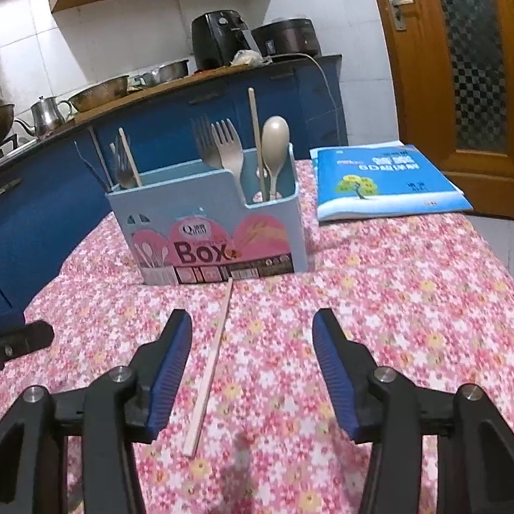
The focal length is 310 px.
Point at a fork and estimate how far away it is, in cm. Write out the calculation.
Location: (225, 137)
Opposite edges: (220, 121), (240, 179)
Size in pixels = sqrt((240 - 220)**2 + (179 - 121)**2) = 61 px
Actual size ~ 6.3 cm
Depth = focal length * actual size / size in pixels = 310 * 6.3 / 61 = 32.0 cm
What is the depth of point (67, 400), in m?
0.067
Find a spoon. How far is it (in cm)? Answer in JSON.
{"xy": [275, 128], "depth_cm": 28.6}
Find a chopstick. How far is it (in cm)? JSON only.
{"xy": [189, 447], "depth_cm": 15.7}
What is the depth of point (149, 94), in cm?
69.9
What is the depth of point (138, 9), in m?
1.039
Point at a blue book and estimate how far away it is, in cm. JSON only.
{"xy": [362, 180], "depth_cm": 40.8}
